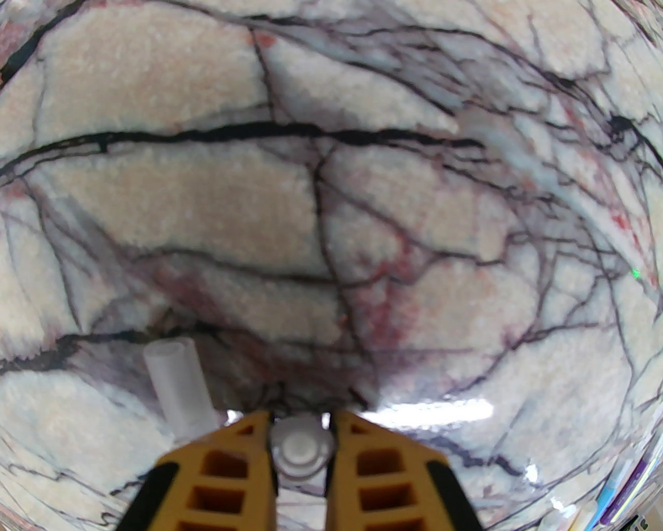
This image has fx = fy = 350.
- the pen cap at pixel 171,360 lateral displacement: Left 0.030 m.
